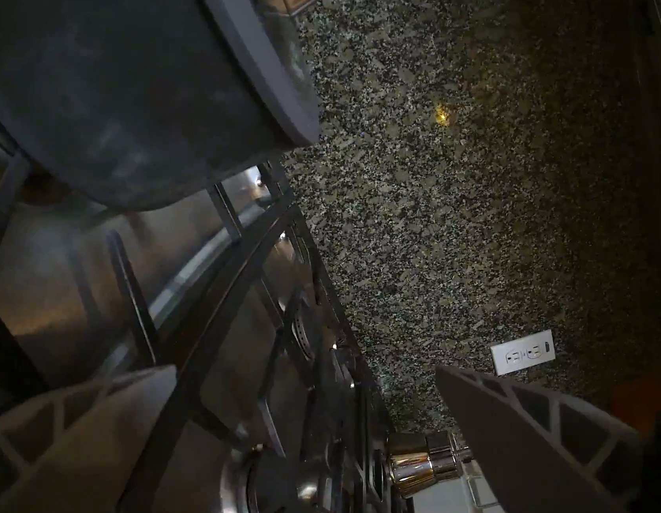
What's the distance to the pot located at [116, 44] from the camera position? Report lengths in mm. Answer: approximately 111 mm
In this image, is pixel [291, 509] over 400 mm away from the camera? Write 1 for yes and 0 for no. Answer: 0
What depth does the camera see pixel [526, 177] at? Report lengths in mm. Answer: approximately 584 mm
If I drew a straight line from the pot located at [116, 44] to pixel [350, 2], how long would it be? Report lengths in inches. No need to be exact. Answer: approximately 20 in
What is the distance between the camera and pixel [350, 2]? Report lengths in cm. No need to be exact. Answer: approximately 51 cm
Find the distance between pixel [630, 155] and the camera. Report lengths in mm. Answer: approximately 556 mm
